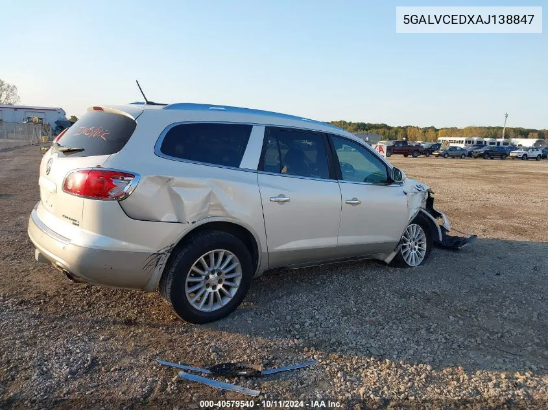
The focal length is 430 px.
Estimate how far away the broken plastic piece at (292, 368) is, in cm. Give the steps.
Opposite edges: (261, 373), (317, 362)
Real size ≈ 40.8 cm
Apparent size = √((317 - 261)² + (373 - 362)²) = 57 px
Depth = focal length · real size / apparent size = 430 · 40.8 / 57 = 307.8 cm
